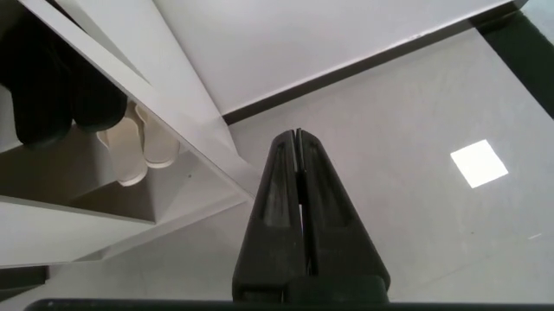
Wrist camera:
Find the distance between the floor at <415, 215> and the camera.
898 millimetres
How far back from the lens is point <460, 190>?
901 millimetres
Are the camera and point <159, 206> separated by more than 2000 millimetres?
no
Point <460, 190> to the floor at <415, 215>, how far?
168 millimetres
